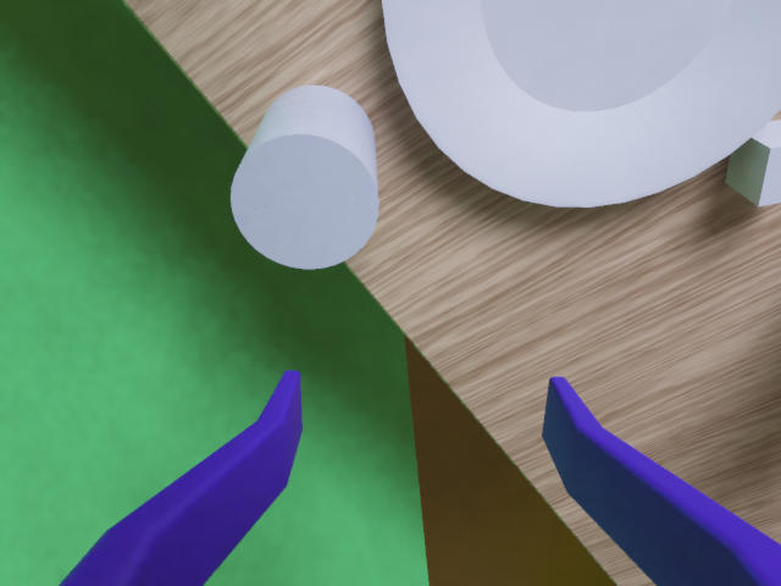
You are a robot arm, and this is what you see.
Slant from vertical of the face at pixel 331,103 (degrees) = 0
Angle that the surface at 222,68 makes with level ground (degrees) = 0
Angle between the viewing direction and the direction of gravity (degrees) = 34
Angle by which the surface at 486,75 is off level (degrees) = 23
